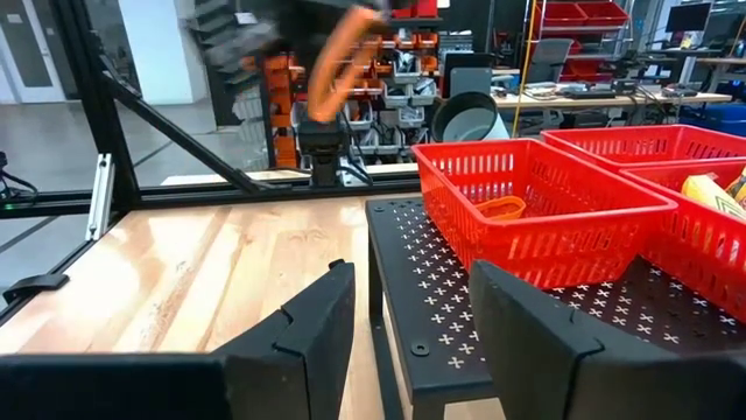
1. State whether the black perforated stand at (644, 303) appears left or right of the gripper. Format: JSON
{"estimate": "right"}
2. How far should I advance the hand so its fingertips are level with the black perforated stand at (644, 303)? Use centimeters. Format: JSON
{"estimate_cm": 8.5}
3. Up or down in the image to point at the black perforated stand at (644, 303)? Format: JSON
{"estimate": "down"}
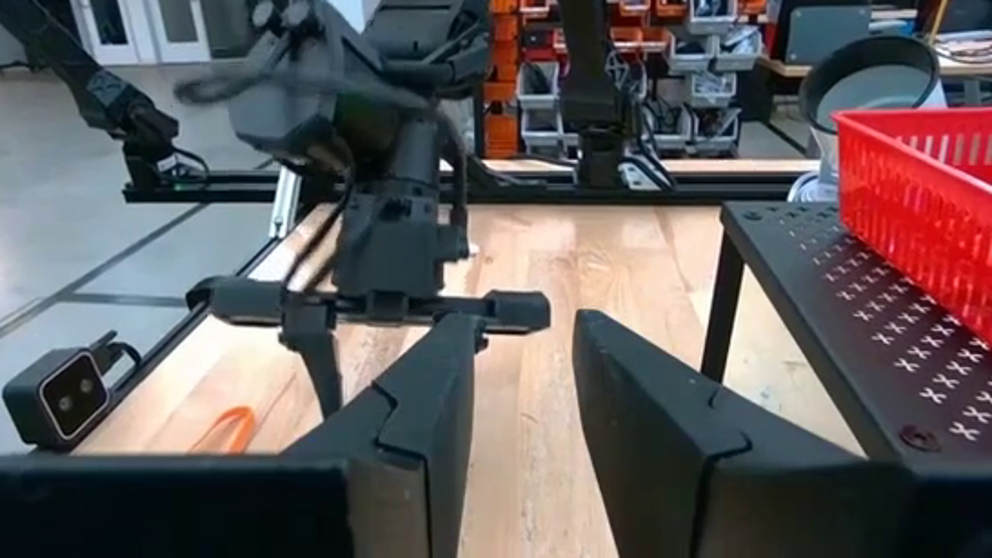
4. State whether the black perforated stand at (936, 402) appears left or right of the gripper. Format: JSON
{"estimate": "right"}
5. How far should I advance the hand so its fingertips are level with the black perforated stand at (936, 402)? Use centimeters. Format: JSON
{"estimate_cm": 5.7}
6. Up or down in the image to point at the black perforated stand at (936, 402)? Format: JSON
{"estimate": "down"}
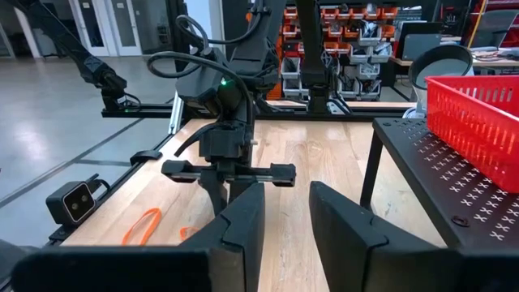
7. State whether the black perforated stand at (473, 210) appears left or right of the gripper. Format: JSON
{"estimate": "right"}
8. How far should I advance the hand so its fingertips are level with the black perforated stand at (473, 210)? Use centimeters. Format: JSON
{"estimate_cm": 5.4}
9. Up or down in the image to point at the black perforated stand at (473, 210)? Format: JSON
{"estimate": "down"}
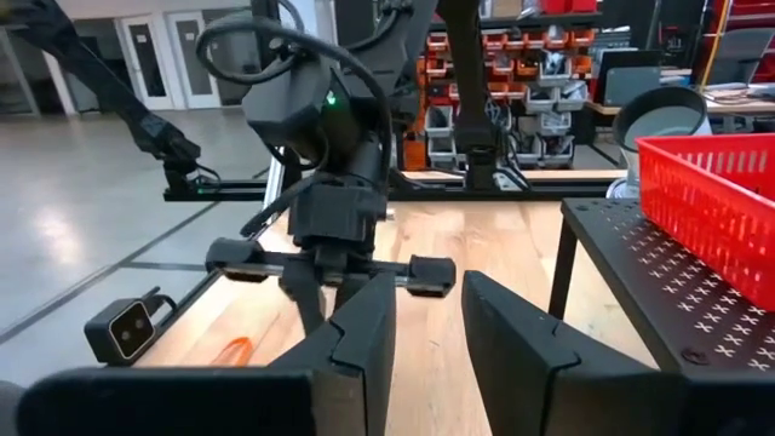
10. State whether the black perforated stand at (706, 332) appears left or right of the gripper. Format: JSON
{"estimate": "right"}
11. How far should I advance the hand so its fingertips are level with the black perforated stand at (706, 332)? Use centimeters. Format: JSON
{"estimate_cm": 5.6}
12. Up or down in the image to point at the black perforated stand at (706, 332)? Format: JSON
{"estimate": "down"}
